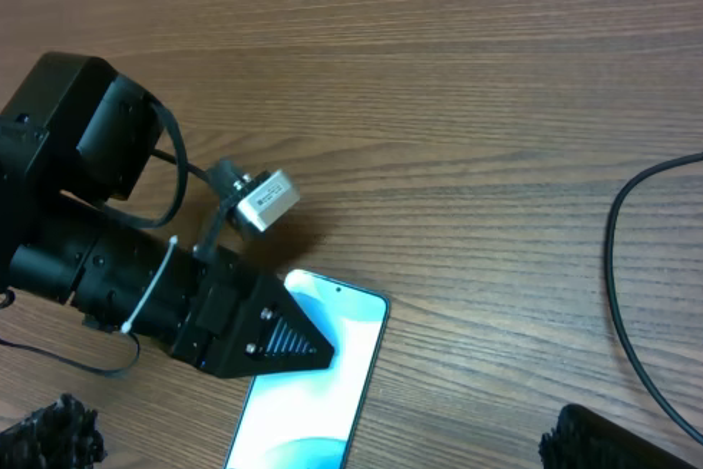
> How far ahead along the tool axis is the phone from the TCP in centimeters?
17.6
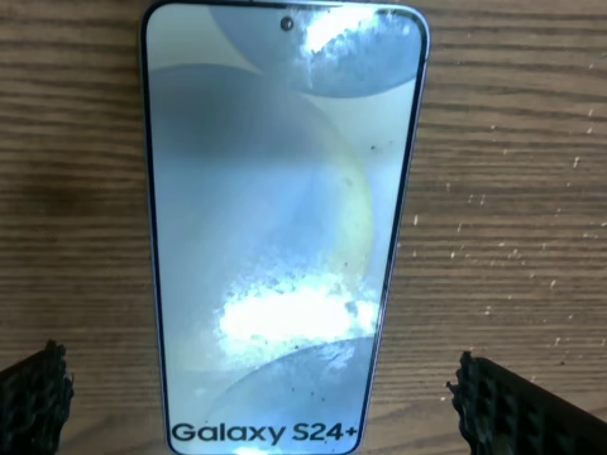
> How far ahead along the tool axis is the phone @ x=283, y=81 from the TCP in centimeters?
4.3
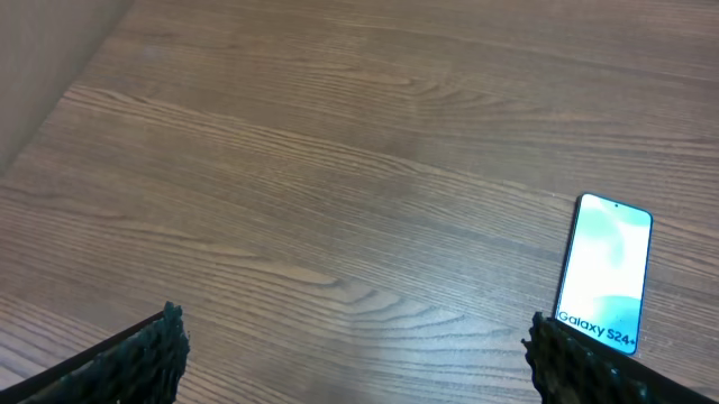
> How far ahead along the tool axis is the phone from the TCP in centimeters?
20.9
